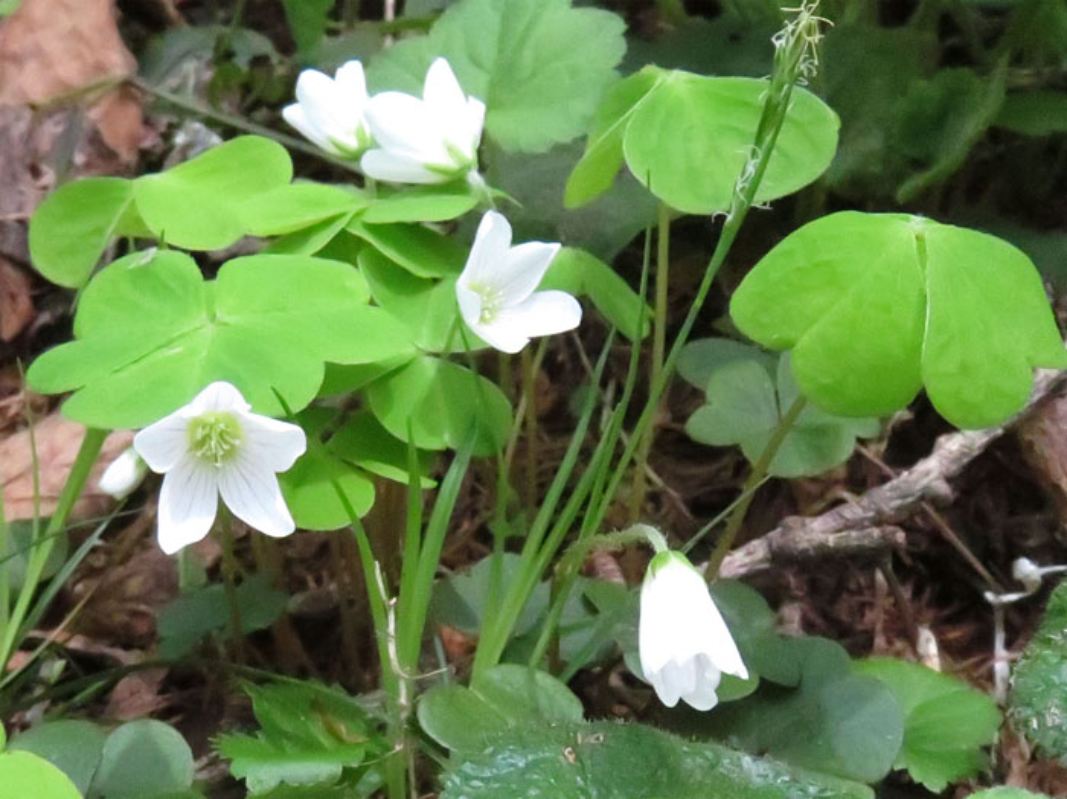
Any idea how far the thin green stem @ 657,352 is from the white flower @ 218,465? Answer: 0.068 m.
Checking: how far is the white flower @ 218,465 from my camera right now? Answer: 0.200 m.
Give the depth of the thin green stem @ 657,352 relative to the camera. Answer: 0.237 m.
